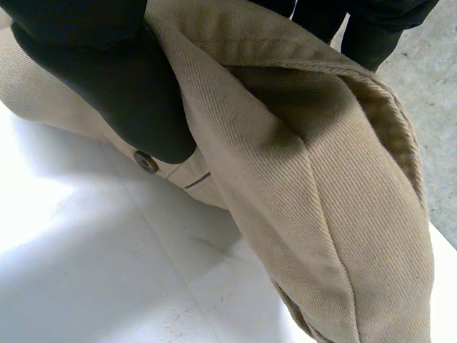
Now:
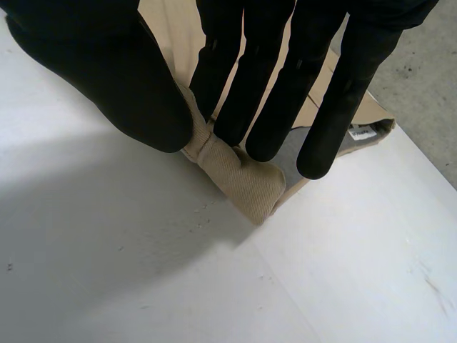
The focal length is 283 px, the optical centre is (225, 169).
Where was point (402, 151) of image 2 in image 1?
hidden
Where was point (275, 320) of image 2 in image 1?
out of view
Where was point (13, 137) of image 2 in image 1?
out of view
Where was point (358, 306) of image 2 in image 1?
out of view
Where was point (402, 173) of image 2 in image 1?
hidden
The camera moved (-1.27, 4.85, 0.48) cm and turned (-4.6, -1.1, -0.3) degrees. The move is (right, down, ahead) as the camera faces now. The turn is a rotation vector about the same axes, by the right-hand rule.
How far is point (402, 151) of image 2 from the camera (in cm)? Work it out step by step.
In image 1: hidden, so can't triangulate
Estimated depth ≈ 46.3 cm
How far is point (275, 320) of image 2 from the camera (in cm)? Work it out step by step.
In image 1: out of view, so can't triangulate
Estimated depth ≈ 14.3 cm
